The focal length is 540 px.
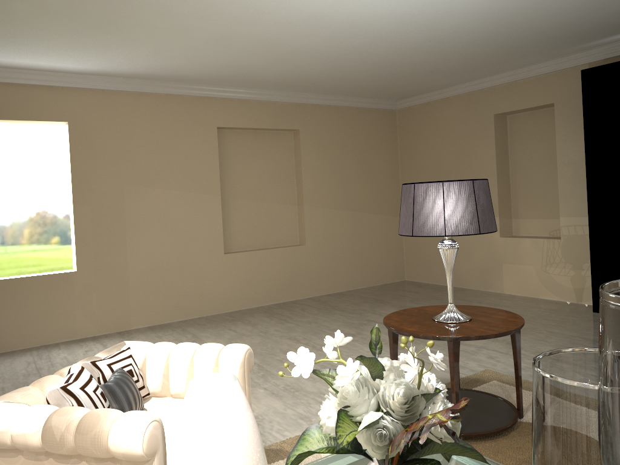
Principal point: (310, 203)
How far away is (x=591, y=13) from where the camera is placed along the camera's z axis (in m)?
3.86

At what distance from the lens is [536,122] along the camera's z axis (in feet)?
18.5

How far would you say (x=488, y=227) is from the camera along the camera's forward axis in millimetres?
2476

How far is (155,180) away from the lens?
5220 millimetres

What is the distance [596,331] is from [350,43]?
2950mm

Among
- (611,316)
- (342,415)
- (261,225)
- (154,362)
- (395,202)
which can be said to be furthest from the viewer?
(395,202)

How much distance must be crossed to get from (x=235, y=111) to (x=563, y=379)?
5138 mm

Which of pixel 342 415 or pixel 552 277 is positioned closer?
pixel 342 415

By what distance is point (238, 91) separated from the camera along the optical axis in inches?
225

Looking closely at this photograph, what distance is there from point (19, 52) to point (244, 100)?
2.27 metres

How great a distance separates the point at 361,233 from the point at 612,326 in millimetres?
5963

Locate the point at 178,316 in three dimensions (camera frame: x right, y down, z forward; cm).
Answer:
(-130, 112, 532)

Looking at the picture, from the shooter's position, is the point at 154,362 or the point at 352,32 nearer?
the point at 154,362

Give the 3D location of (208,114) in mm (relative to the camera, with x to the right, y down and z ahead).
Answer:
(-1050, -922, 5550)

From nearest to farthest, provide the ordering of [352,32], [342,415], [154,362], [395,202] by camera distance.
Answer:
1. [342,415]
2. [154,362]
3. [352,32]
4. [395,202]

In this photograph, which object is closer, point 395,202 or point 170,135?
point 170,135

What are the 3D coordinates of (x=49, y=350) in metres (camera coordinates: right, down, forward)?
(-2.16, 1.22, 4.46)

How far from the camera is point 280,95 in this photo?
6.00 metres

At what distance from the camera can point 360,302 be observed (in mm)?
5753

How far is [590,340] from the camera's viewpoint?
3897 millimetres

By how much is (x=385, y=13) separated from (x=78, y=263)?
338cm

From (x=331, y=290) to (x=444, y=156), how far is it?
2088mm

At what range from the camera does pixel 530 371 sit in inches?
130
